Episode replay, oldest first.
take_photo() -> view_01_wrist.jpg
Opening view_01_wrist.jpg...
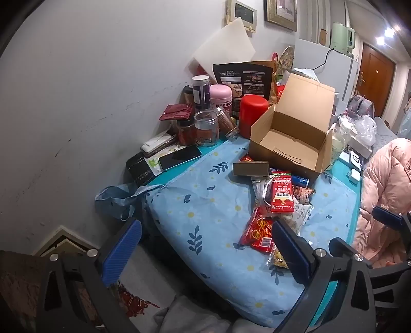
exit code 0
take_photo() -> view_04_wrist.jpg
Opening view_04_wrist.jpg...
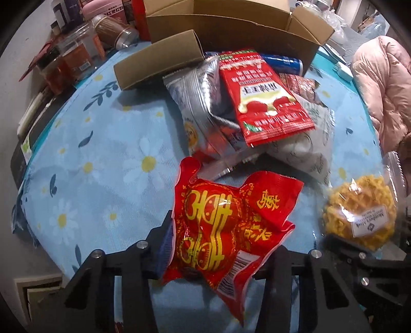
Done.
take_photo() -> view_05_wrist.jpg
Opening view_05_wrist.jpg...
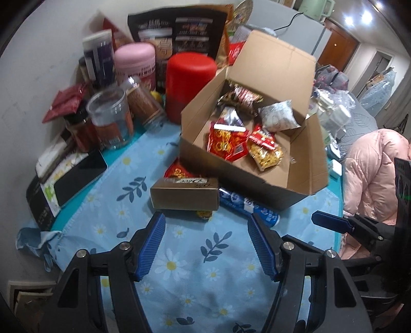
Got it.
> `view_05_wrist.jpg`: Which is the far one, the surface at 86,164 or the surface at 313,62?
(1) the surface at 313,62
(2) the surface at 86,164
(1)
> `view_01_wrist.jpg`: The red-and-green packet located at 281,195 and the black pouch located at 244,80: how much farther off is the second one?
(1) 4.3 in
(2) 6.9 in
(2)
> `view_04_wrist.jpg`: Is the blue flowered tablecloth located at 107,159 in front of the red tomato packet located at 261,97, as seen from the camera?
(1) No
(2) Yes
(1)
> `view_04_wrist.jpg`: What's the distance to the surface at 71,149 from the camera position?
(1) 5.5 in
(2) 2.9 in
(1)
